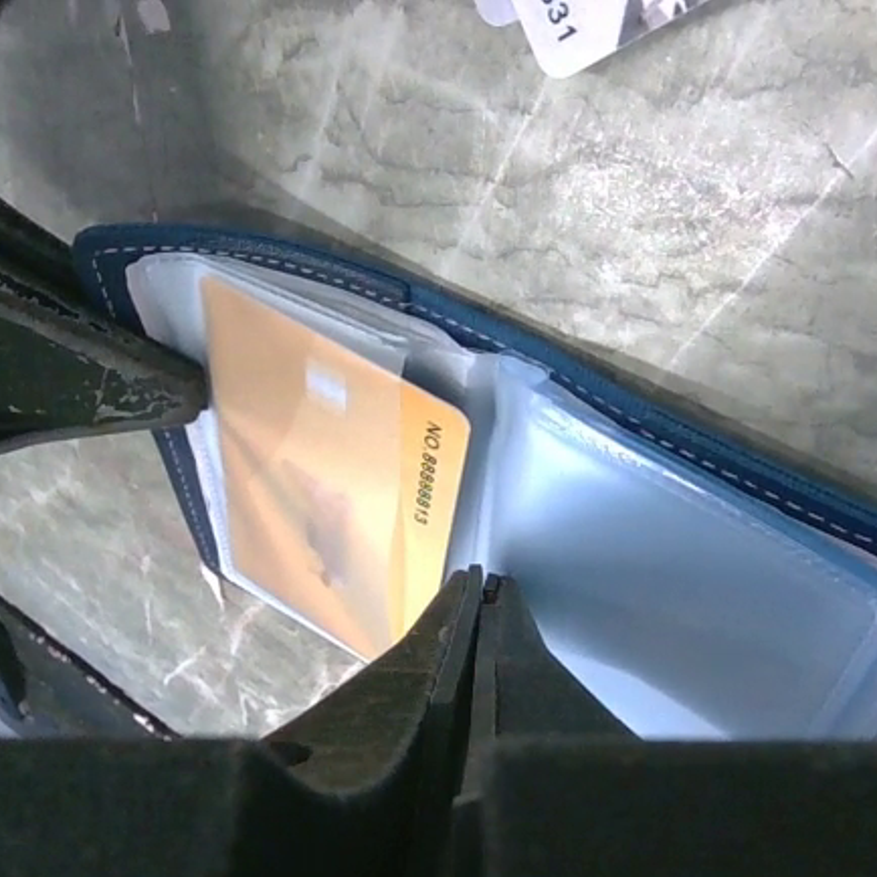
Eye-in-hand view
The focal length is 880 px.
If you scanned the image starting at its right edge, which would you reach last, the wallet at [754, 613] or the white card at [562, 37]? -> the white card
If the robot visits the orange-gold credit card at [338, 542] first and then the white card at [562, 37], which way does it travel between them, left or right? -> right
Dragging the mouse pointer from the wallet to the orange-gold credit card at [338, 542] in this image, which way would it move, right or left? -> left
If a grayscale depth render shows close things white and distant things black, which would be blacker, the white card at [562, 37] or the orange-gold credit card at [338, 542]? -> the orange-gold credit card
